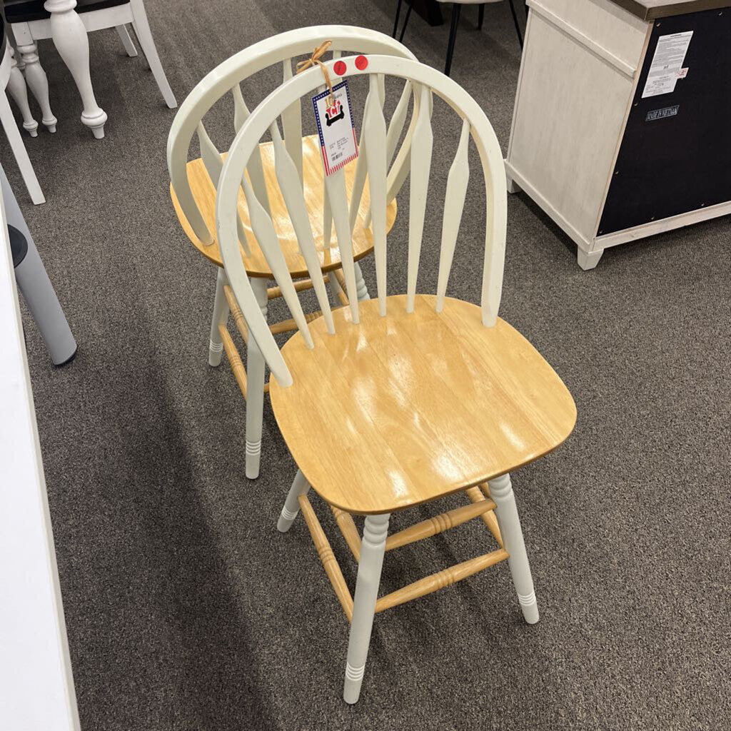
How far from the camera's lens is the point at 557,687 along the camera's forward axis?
4.22 feet

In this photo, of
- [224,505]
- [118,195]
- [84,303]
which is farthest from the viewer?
[118,195]

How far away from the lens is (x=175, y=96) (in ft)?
9.64

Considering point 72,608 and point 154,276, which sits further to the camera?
point 154,276

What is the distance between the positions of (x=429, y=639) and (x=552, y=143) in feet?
4.79

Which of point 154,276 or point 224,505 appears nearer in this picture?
point 224,505

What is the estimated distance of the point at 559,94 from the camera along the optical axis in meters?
1.98

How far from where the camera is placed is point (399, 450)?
1009 millimetres

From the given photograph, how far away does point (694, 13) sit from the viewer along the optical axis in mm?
1626

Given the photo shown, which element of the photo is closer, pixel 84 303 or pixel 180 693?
pixel 180 693

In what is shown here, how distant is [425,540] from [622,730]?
0.50 meters

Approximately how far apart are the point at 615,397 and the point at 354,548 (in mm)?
902

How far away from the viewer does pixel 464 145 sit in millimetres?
1054

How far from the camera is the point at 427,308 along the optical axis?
123 centimetres

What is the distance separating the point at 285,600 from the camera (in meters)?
1.41

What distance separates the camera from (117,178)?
2.50 meters

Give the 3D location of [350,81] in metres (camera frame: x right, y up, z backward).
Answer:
(-0.07, 1.23, -3.03)

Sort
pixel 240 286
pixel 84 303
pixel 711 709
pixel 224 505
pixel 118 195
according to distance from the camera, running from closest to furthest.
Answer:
pixel 240 286, pixel 711 709, pixel 224 505, pixel 84 303, pixel 118 195

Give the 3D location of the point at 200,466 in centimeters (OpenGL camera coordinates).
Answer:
(-39, -24, -164)

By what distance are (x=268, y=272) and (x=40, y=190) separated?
1.58m

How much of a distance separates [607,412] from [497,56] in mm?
2068

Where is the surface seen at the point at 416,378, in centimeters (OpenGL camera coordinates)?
(8, -2, -111)

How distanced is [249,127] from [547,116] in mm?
1405
